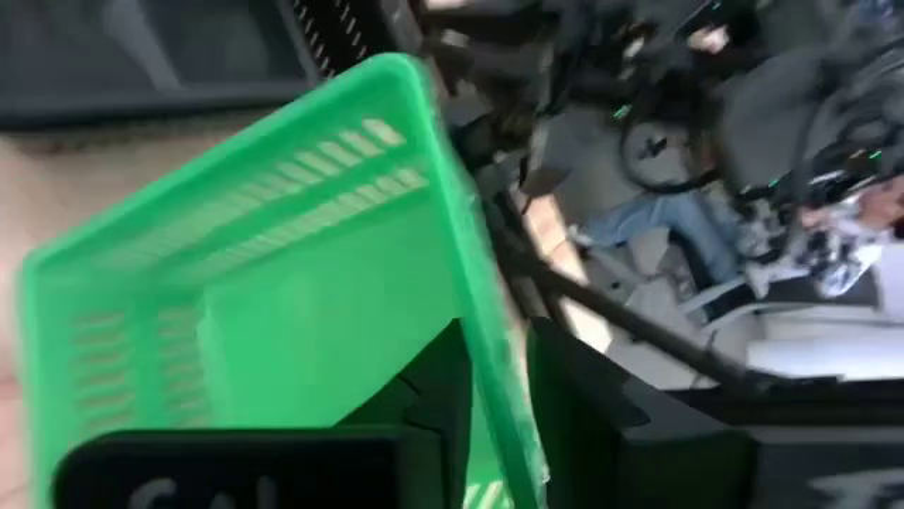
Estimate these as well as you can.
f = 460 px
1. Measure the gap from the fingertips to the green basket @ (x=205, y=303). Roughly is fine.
Roughly 5 in.
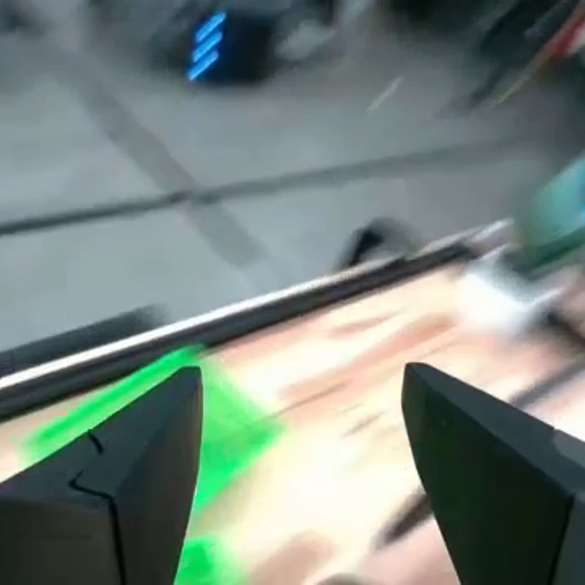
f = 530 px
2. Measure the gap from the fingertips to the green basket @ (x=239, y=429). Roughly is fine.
Roughly 14 in.
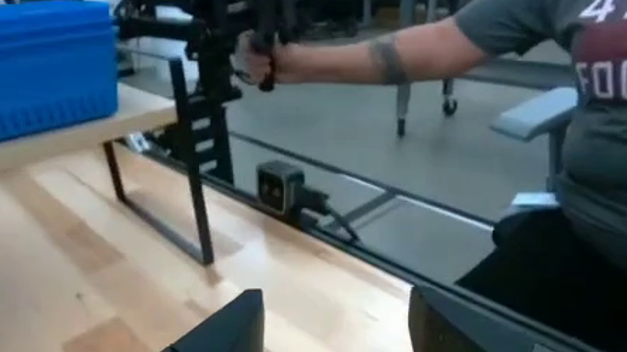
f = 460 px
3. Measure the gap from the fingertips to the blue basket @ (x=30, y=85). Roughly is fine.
Roughly 11 in.
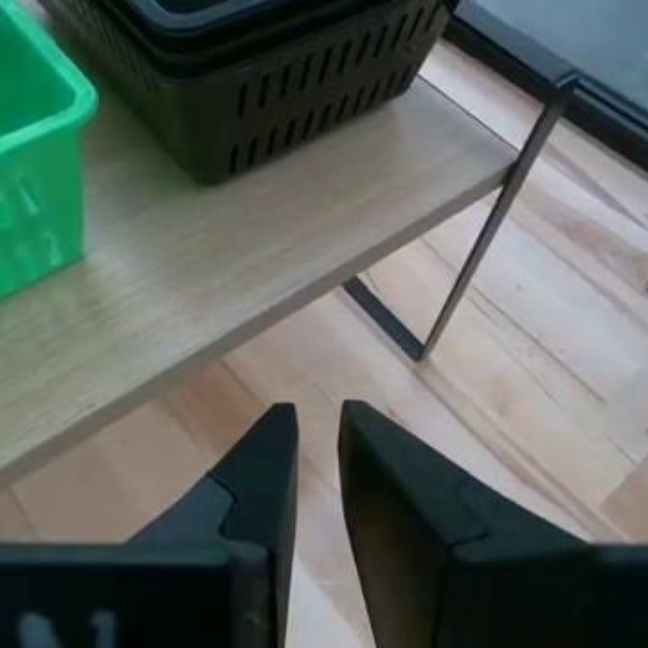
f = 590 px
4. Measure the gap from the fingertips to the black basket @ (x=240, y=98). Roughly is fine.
Roughly 4 in.
